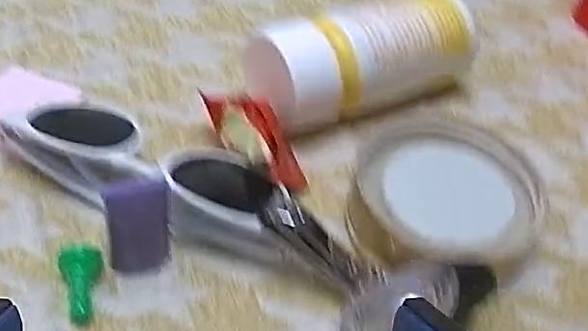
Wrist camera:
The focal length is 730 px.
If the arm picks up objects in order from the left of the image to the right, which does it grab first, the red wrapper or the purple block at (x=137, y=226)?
The purple block.
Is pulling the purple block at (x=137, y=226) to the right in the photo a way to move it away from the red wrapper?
No.
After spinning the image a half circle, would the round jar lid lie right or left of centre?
Left.
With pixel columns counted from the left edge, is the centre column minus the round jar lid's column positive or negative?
Negative.
